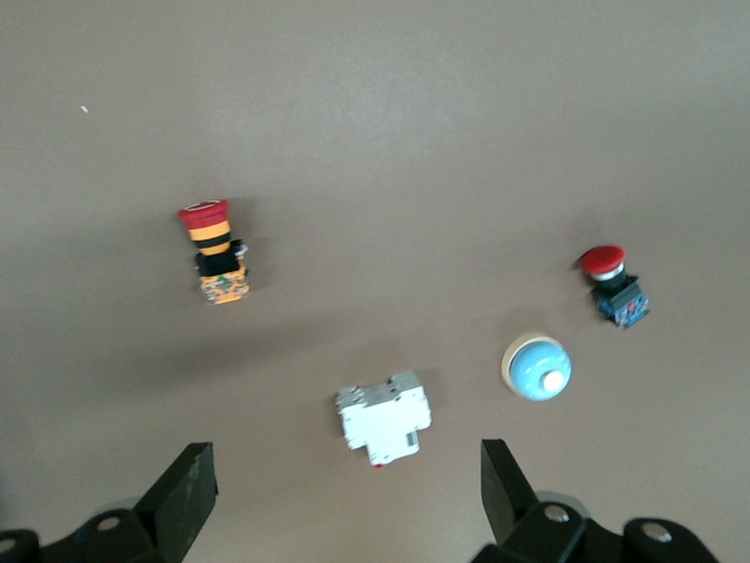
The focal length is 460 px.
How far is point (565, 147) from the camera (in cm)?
40.9
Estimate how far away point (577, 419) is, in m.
0.494
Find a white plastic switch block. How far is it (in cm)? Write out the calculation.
Position in the image: (383, 415)
Opposite edges: (343, 432), (429, 409)
Size in pixels = sqrt((429 - 343)**2 + (432 - 409)**2) = 89 px
True size ~ 8.0 cm
Distance from the camera = focal length * true size / size in pixels = 460 * 8.0 / 89 = 41.3 cm
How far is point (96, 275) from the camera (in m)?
0.362
